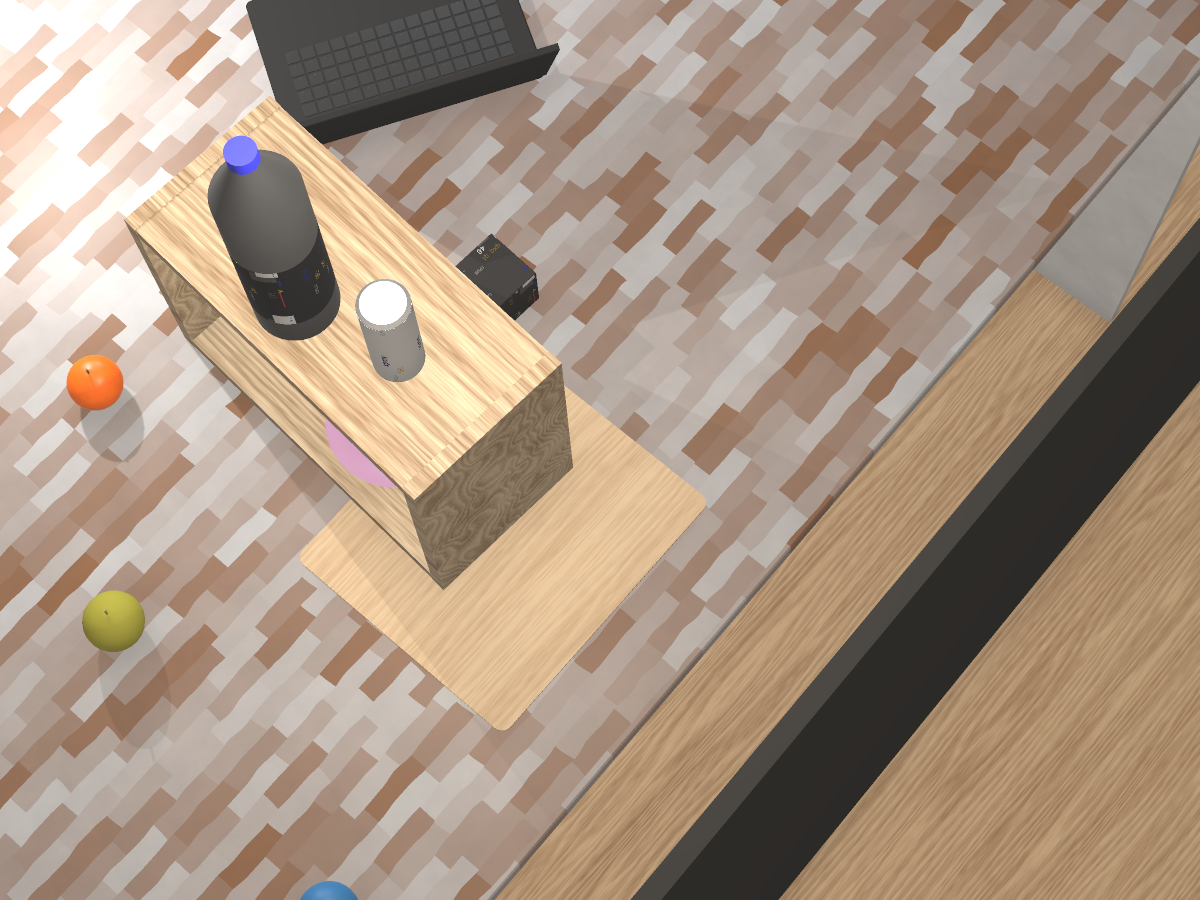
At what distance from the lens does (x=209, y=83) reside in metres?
2.582

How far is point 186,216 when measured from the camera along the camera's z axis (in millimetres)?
2181

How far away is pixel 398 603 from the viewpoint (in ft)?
7.684

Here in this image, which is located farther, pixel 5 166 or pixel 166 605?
pixel 5 166

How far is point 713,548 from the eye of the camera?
7.735 ft

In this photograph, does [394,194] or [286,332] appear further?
[394,194]

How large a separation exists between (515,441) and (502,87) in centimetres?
57.1

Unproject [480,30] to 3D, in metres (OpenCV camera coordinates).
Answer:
(-0.145, -0.508, 2.583)

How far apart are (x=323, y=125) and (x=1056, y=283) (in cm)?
150.4

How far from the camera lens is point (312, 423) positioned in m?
2.401

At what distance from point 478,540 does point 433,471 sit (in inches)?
10.00

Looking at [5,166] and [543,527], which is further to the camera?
[5,166]

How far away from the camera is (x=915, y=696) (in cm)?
272.8

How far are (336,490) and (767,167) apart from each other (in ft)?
2.084

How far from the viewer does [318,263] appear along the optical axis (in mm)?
2025

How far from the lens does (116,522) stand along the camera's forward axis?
93.96 inches

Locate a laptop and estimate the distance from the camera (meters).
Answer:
[390, 57], 2.573 meters

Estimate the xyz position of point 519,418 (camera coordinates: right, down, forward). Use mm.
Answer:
(-80, -31, 2133)

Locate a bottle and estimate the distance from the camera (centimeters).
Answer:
(274, 240), 192.5 centimeters
